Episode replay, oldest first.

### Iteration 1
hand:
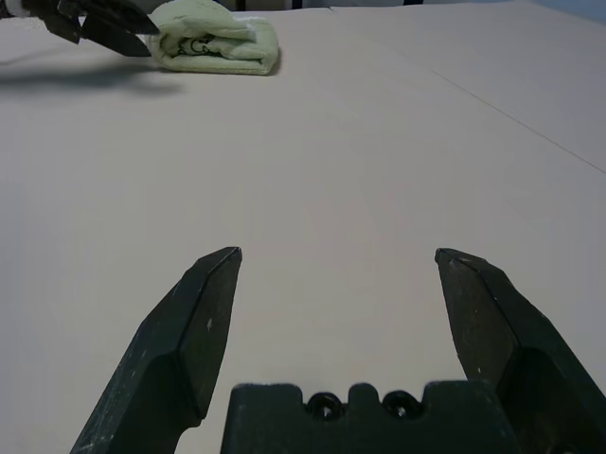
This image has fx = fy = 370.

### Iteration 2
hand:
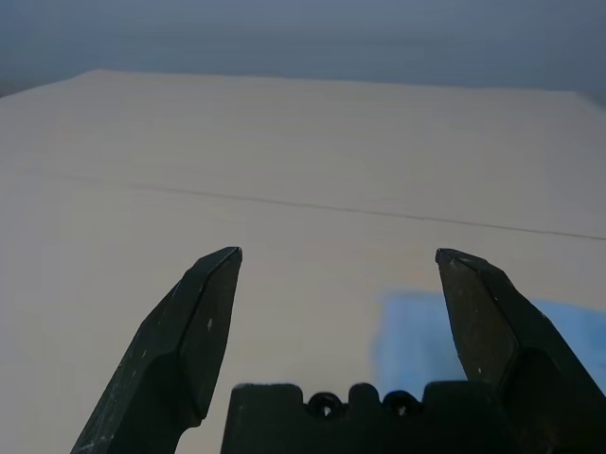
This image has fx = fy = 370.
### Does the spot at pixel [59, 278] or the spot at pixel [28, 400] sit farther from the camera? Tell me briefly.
That would be the spot at pixel [59, 278].

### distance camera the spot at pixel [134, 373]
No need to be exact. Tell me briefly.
Somewhere near 3 inches.

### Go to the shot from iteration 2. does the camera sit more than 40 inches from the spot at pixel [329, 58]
no

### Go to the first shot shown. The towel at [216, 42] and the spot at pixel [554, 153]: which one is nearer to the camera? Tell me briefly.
That would be the spot at pixel [554, 153].

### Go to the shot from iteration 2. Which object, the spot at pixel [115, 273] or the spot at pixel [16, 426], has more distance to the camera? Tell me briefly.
The spot at pixel [115, 273] is the farther one.

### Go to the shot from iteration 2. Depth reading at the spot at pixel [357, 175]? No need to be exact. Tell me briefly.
Estimated at 17 inches.

